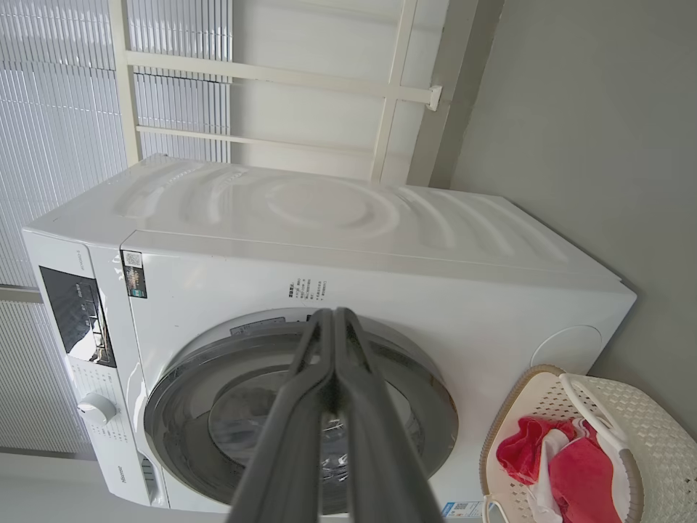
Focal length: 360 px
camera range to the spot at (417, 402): 0.50 meters
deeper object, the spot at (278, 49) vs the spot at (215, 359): The spot at (278, 49)
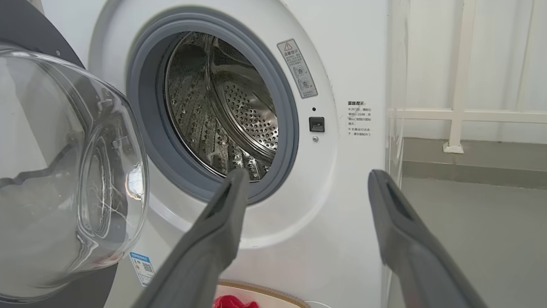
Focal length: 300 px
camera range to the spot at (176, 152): 0.64 meters
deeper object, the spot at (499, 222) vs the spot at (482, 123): The spot at (482, 123)
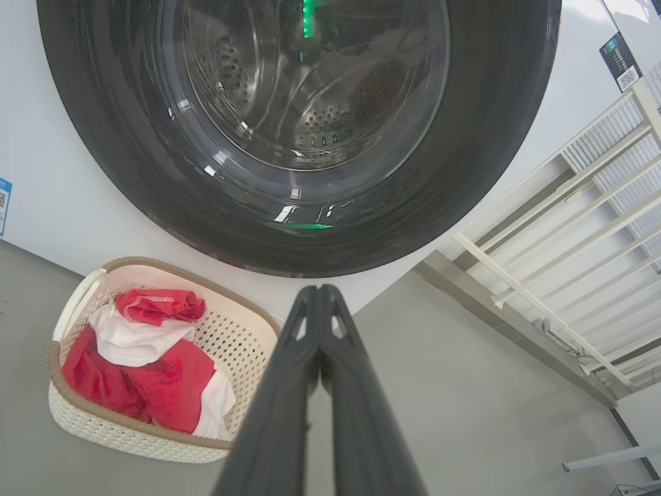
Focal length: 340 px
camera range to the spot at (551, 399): 1.66 meters
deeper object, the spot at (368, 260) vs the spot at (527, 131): The spot at (368, 260)
